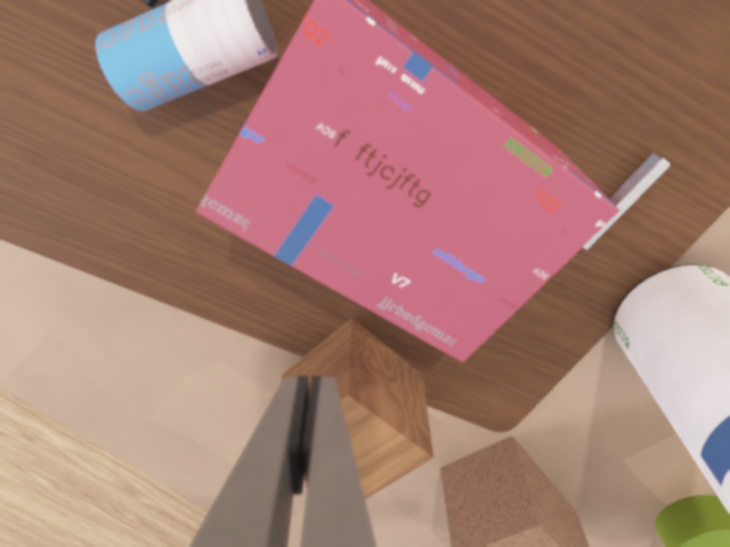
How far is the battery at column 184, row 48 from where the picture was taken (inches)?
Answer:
Looks like 6.1 inches.
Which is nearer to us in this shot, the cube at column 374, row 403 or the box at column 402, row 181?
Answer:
Should be the box.
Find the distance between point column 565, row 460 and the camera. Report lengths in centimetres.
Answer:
Close to 29.5 centimetres.
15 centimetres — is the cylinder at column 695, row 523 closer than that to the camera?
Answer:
no
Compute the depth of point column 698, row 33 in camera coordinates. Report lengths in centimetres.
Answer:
The camera is 17.6 centimetres from point column 698, row 33.
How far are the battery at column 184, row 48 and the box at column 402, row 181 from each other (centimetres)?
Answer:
Estimated: 7.9 centimetres.
